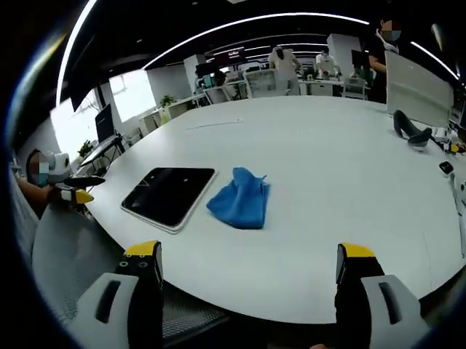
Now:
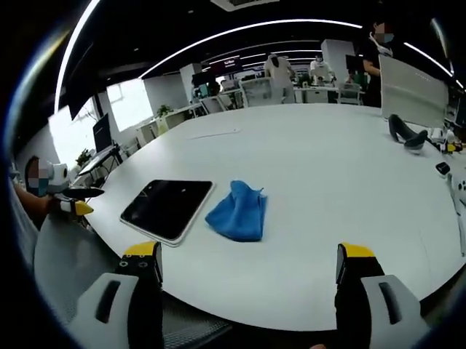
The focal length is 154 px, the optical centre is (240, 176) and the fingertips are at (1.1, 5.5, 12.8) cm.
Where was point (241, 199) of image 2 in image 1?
[243, 186]
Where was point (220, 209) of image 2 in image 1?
[222, 196]
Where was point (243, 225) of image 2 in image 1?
[245, 212]
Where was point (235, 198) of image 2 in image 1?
[237, 185]
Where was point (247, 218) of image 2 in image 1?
[249, 205]
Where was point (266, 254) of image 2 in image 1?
[267, 244]
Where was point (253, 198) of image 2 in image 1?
[256, 186]
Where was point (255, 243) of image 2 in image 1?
[256, 231]
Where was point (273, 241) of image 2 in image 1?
[275, 231]
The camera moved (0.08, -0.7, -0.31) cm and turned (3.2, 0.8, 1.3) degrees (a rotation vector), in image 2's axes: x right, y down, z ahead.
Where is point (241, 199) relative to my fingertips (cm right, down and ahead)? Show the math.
Match in image 1: (243, 186)
Lens distortion: small
Corrected for the turn = (243, 186) rotated by (-3.2, -0.8, -1.3) degrees = (241, 195)
Parallax in y = 195 − 199 = -4 px, too small to triangulate
Depth by eye ≈ 24.3 cm
Right of the camera = (x − centre x) × depth ÷ focal length = (241 − 240) × 24.3 ÷ 154 = 0.2 cm
Down from the camera = (y − centre y) × depth ÷ focal length = (199 − 176) × 24.3 ÷ 154 = 3.6 cm
Offset = (right, down, depth) − fingertips = (0.2, 3.6, 24.3) − (1.1, 5.5, 12.8) = (-0.9, -1.9, 11.5) cm
Between the fingers? no
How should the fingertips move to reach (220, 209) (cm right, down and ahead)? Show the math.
Match in image 1: (222, 196)
Lens distortion: small
Corrected for the turn = (222, 196) rotated by (-3.2, -0.8, -1.3) degrees = (220, 205)
Parallax in y = 205 − 209 = -4 px, too small to triangulate
Depth by eye ≈ 24.6 cm
Right of the camera = (x − centre x) × depth ÷ focal length = (220 − 240) × 24.6 ÷ 154 = -3.2 cm
Down from the camera = (y − centre y) × depth ÷ focal length = (209 − 176) × 24.6 ÷ 154 = 5.3 cm
Offset = (right, down, depth) − fingertips = (-3.2, 5.3, 24.6) − (1.1, 5.5, 12.8) = (-4.3, -0.2, 11.8) cm
Between the fingers? no
